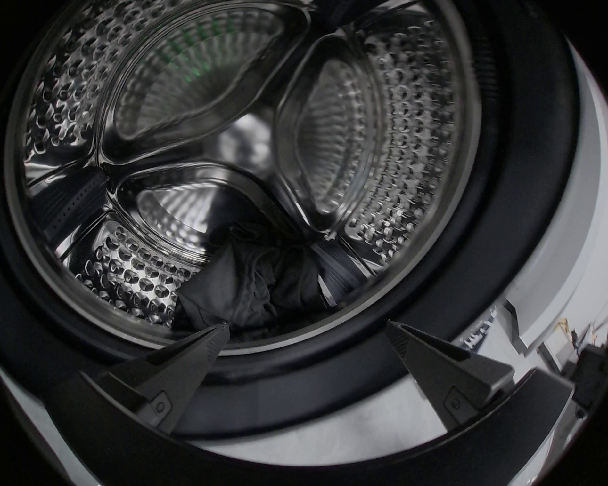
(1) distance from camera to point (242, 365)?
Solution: Measured from the camera, point (242, 365) is 11.8 cm away.
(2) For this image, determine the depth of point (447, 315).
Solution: From the viewpoint of this photo, point (447, 315) is 9.8 cm away.
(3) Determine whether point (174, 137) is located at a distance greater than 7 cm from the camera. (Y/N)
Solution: Y
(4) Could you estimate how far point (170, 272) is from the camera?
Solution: Measured from the camera, point (170, 272) is 24.3 cm away.
